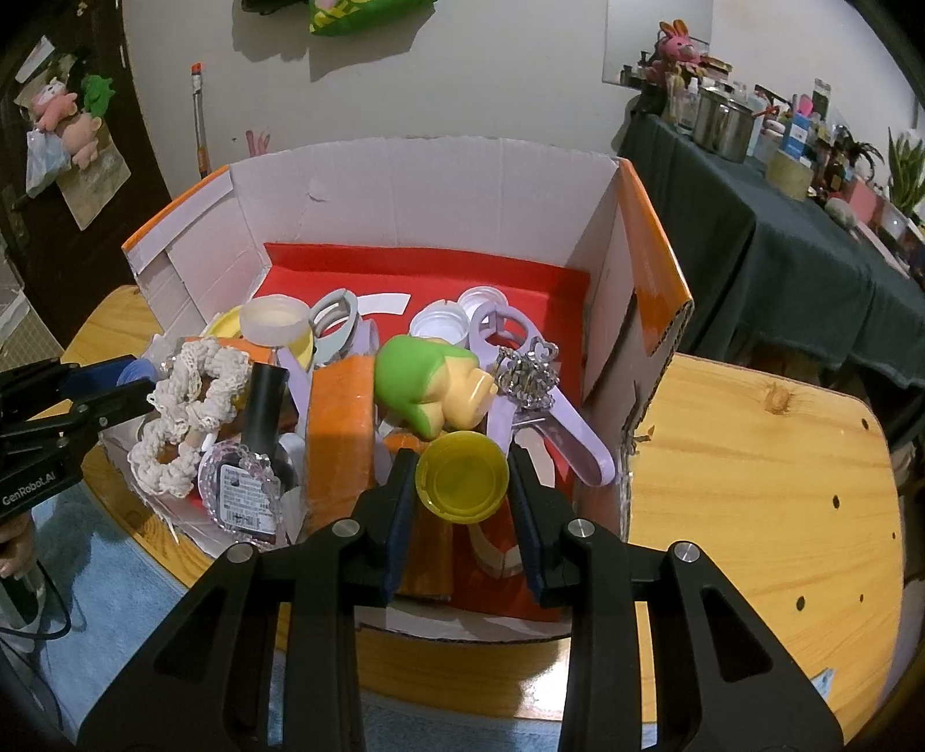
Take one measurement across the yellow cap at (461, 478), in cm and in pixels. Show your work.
Real size ≈ 3.0 cm
Opposite edges: (456, 524), (468, 430)
Apparent size = √((468 - 456)² + (524 - 430)²) = 95 px
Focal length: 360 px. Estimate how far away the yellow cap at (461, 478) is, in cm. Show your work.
Depth = focal length · real size / apparent size = 360 · 3.0 / 95 = 11.4 cm
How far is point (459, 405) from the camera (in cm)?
12.8
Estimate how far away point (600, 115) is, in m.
0.738
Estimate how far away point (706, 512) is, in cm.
14.8
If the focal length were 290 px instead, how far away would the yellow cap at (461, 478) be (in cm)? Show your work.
Depth = focal length · real size / apparent size = 290 · 3.0 / 95 = 9.2 cm
